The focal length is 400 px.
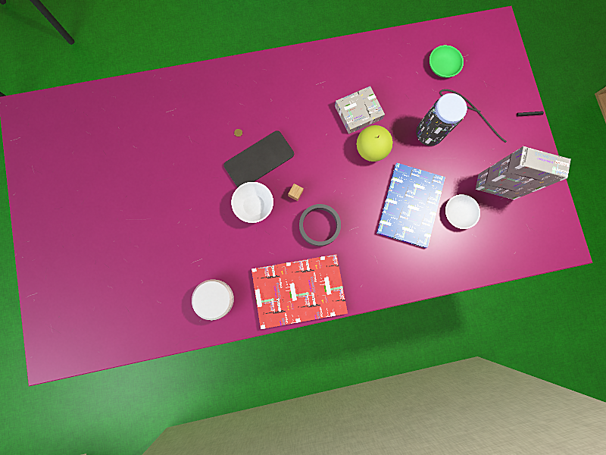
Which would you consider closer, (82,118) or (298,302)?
(298,302)

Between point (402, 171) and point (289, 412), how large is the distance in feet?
3.244

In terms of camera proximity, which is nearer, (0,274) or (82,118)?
(82,118)

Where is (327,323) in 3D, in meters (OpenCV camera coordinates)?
(0.102, 0.397, 1.669)

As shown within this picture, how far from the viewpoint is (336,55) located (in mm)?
980

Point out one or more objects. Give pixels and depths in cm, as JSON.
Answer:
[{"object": "box", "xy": [523, 173], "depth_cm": 78.5}, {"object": "bowl", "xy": [446, 61], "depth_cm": 98.1}, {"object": "book", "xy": [298, 291], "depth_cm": 88.0}]

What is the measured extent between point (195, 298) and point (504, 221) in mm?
713

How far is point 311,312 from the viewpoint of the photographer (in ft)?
2.866

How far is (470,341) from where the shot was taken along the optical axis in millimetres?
1673

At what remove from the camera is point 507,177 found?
82.2cm

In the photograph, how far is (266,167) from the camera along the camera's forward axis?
924mm

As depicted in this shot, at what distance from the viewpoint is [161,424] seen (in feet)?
5.226

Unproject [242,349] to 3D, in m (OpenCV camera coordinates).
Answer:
(-0.249, 0.496, 1.645)

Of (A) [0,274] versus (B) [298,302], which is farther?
(A) [0,274]

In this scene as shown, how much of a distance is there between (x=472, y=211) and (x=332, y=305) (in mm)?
387

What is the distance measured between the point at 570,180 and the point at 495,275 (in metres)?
1.204

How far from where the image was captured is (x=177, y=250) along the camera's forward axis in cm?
89.8

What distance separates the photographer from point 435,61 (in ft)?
3.215
